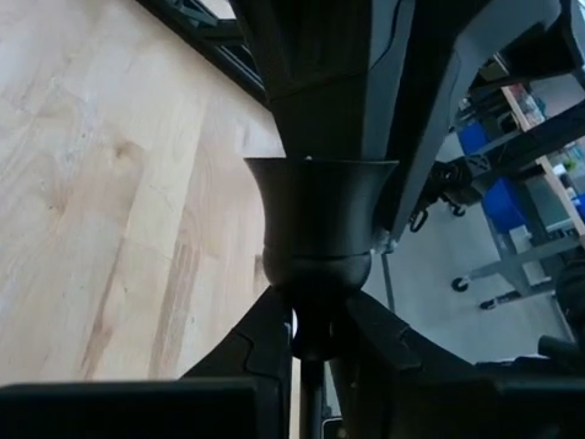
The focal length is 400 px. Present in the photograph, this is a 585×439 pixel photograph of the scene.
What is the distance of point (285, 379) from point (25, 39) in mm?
383

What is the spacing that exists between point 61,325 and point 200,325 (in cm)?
11.2

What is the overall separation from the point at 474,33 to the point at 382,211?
0.047 metres

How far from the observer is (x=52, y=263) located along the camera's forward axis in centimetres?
25.9

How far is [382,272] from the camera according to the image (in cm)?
261.3

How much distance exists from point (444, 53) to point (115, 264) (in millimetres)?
273

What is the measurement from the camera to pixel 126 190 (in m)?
0.332

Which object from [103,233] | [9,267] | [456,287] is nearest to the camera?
[9,267]

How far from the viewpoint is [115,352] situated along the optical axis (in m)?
0.267

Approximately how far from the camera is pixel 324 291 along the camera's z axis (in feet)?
0.290

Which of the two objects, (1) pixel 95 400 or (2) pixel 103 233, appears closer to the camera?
(1) pixel 95 400

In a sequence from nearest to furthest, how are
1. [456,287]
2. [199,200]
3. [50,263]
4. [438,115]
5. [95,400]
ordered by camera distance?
[95,400] < [438,115] < [50,263] < [199,200] < [456,287]

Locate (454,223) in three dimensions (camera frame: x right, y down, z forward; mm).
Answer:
(1632, 45, 4137)

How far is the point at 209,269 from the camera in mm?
365

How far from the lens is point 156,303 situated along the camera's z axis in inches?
12.11

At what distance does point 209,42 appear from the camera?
1.653ft

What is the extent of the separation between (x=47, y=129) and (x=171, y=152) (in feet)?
0.383

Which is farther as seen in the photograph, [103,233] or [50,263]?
[103,233]

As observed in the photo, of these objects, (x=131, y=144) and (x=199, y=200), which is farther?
(x=199, y=200)

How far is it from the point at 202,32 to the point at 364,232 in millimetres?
487

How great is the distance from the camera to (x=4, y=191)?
0.836ft

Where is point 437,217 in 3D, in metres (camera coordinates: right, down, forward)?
(1.350, -0.016, 3.826)

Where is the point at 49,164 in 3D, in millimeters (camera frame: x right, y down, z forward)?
(-184, -41, 288)
